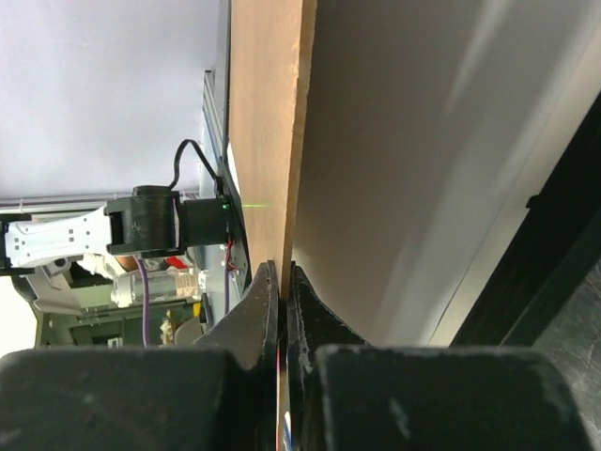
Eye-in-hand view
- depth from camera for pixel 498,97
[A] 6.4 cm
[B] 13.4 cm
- B
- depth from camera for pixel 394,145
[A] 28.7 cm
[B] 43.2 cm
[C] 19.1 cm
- C
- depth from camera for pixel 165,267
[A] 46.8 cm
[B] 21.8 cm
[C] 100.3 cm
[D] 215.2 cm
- C
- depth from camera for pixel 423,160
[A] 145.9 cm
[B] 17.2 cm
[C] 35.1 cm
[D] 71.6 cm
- B
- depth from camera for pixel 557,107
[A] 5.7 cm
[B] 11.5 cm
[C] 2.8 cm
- B
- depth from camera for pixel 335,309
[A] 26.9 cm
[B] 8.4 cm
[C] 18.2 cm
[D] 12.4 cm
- A
